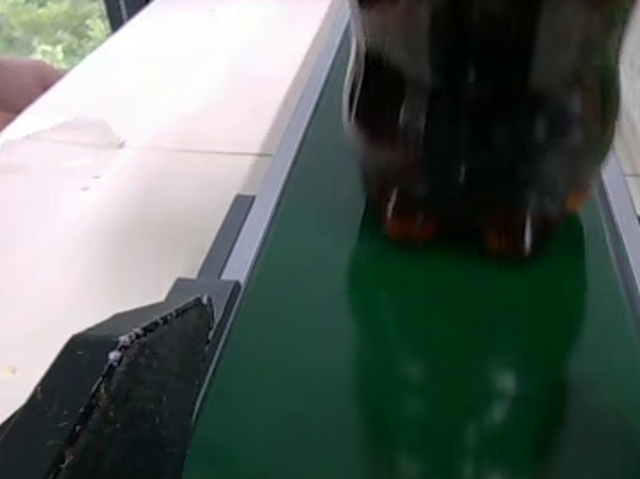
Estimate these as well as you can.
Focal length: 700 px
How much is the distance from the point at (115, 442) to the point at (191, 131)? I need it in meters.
0.292 metres

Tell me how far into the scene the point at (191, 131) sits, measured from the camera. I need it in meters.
0.349 metres

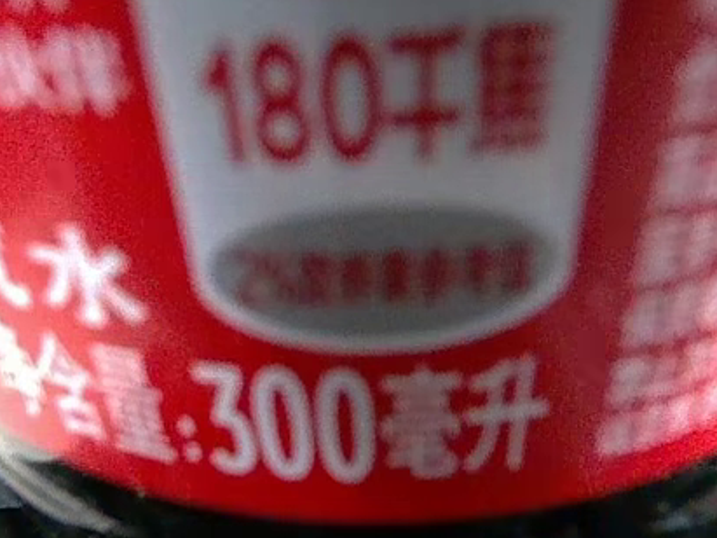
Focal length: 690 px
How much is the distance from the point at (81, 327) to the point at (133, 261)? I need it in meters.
0.010 metres

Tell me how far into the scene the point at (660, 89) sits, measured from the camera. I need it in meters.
0.064 metres

